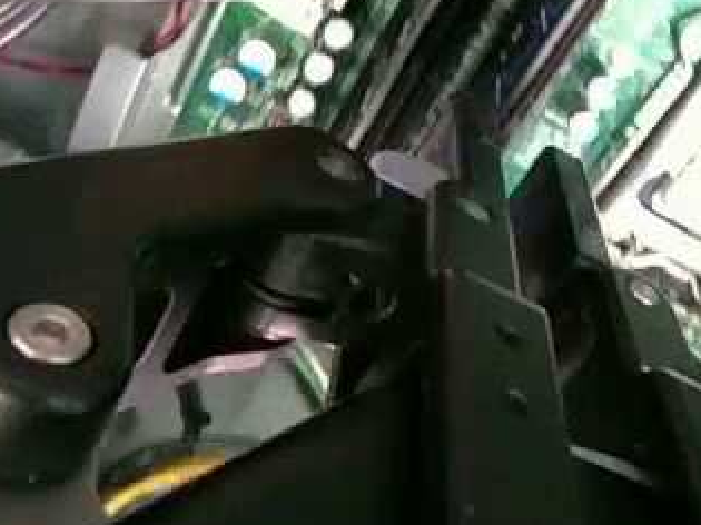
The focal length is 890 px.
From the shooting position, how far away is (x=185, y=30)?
0.670 feet

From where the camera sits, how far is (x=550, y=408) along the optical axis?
0.086 m

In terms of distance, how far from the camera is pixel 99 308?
80 millimetres

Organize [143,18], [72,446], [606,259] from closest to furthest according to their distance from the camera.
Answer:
[72,446] < [606,259] < [143,18]

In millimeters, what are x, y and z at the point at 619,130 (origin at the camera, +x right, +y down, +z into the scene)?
(60, -30, 191)

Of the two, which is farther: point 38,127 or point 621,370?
point 38,127

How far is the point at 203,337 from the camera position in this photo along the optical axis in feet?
0.366

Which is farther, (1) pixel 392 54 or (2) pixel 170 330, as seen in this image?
(1) pixel 392 54

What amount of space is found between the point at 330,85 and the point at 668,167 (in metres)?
0.077

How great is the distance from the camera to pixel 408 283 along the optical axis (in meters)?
0.112

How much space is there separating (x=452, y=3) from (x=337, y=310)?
9.0 centimetres

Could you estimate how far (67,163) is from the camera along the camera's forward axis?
9.5 centimetres

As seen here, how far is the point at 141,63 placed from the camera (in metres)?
0.206

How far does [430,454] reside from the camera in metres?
0.078

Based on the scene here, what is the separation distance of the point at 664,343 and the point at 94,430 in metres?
0.074

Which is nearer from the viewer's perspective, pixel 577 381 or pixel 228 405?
pixel 577 381

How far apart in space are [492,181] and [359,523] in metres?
0.074

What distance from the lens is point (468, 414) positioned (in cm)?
8.0

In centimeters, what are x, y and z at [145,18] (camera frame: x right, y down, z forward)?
(-4.7, -5.6, 20.6)

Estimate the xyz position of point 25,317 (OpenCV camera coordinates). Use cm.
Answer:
(-2.7, 0.4, 7.6)

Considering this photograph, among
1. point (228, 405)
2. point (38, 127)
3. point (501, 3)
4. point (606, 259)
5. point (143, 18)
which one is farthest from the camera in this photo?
point (228, 405)
